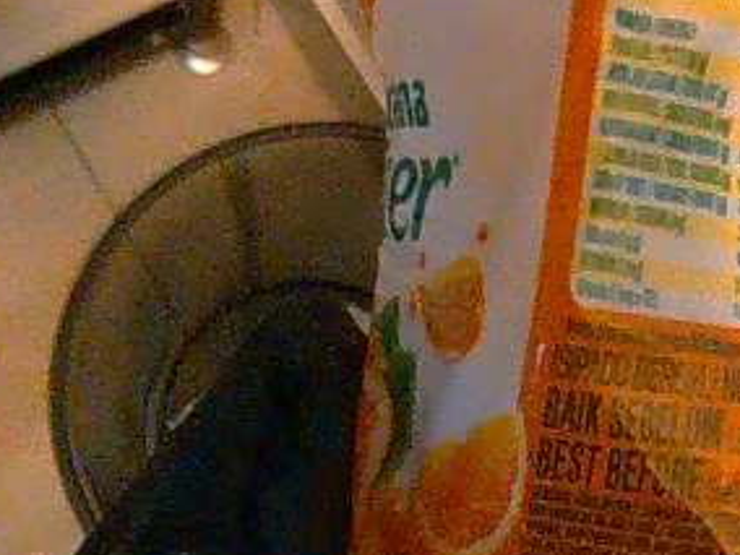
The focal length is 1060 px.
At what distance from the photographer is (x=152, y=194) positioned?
1.750 feet

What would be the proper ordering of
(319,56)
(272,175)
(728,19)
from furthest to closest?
(319,56)
(272,175)
(728,19)

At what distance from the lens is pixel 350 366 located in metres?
0.081

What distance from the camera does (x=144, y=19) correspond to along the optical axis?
777 millimetres

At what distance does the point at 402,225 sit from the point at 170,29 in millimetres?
751

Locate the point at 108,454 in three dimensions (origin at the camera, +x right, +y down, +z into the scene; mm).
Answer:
(-137, 94, 579)

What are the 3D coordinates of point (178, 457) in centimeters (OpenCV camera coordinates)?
(-1.3, 1.2, 7.3)

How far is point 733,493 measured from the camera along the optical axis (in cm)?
6.3

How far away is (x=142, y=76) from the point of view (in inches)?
31.47

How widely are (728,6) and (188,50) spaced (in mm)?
774

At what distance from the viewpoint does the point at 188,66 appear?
31.59 inches

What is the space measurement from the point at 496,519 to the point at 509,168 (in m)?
0.022

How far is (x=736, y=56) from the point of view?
0.062m

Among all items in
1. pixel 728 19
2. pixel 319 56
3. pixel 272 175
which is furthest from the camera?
pixel 319 56

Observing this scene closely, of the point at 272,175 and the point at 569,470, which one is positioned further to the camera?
the point at 272,175

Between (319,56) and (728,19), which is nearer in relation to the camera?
(728,19)

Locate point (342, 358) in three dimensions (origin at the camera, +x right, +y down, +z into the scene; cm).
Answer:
(-0.2, 0.6, 8.1)

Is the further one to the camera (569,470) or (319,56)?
(319,56)

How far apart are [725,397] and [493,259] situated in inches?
0.65

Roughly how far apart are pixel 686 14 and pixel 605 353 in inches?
0.83

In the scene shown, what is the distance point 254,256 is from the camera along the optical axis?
686 millimetres

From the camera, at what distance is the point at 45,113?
78.8cm
